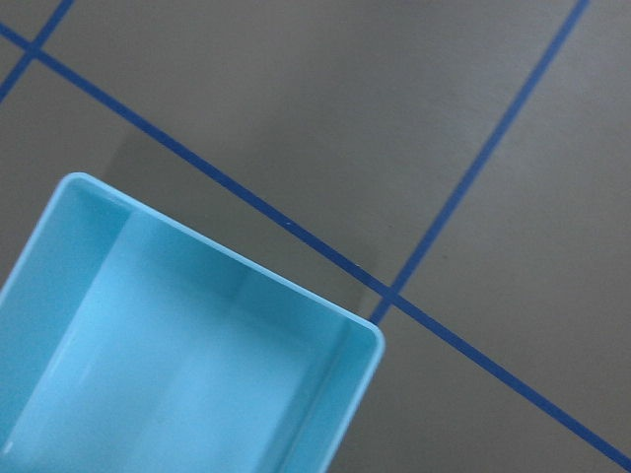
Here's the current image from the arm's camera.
The z-distance from the camera to the spot at (53, 369) is 15.4in.
The spot at (377, 106) lies at roughly 16.4in from the camera.
The 3D distance between the spot at (504, 189) and the spot at (53, 369) comes to 16.7in.
A string stretched from the spot at (377, 106) to the spot at (139, 120) would measure 8.6in.
The camera sees the spot at (139, 120) at a depth of 16.4in.
The estimated distance from the spot at (305, 33) to the spot at (263, 135) is 4.1in.
